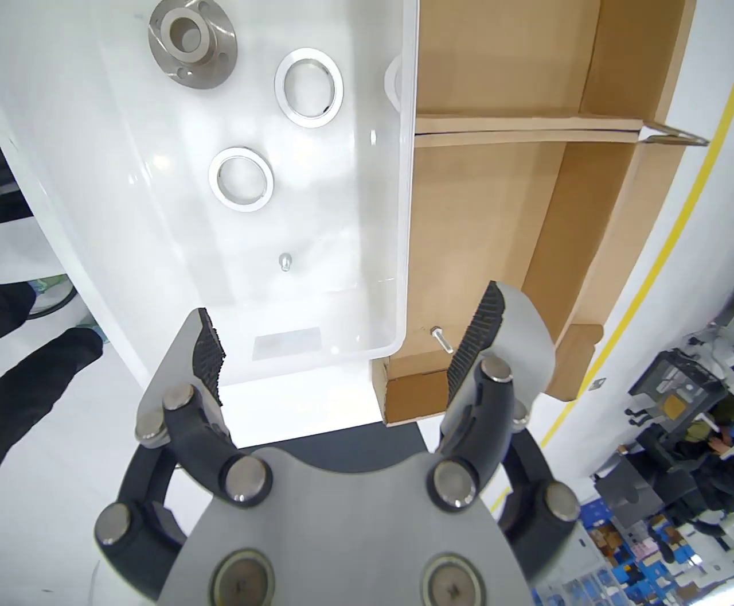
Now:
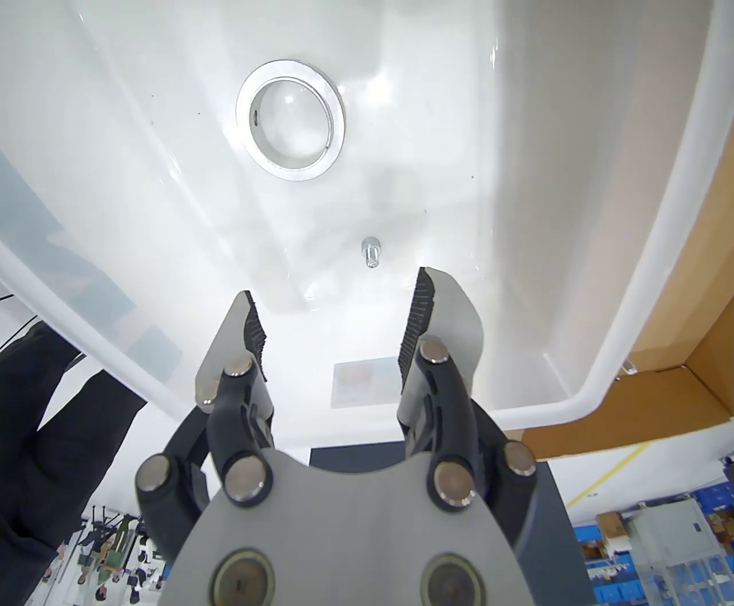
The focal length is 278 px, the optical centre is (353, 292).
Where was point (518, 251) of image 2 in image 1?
[373, 266]
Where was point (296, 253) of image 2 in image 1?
[231, 259]
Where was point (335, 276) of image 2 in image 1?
[258, 279]
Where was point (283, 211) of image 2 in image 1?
[227, 230]
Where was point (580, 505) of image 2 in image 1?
hidden
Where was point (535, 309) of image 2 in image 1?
[380, 299]
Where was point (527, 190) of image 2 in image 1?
[373, 232]
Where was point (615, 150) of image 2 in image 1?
[391, 216]
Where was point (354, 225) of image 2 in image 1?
[275, 244]
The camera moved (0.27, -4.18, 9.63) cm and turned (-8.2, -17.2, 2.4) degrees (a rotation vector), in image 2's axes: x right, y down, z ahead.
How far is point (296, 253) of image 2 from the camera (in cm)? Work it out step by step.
Match in image 1: (231, 259)
Lens distortion: small
Corrected for the turn = (231, 259) rotated by (8.2, 17.2, -2.4) degrees = (318, 225)
Disparity in y = 225 − 253 = -28 px
Pixels from centre = 225 − 292 = -67 px
Depth = (focal length × move down − pixels from centre × move ahead) ÷ disparity = (278 × (-4.18) − (-67) × 9.63) ÷ (-28) = (-1162.04 − (-645.21)) ÷ (-28) = -516.83 ÷ (-28) = 18.5 cm
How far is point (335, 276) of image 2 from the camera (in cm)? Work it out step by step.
Match in image 1: (258, 279)
Lens distortion: small
Corrected for the turn = (258, 279) rotated by (8.2, 17.2, -2.4) degrees = (343, 242)
Disparity in y = 242 − 276 = -34 px
Pixels from centre = 242 − 292 = -50 px
Depth = (focal length × move down − pixels from centre × move ahead) ÷ disparity = (278 × (-4.18) − (-50) × 9.63) ÷ (-34) = (-1162.04 − (-481.5)) ÷ (-34) = -680.54 ÷ (-34) = 20.0 cm
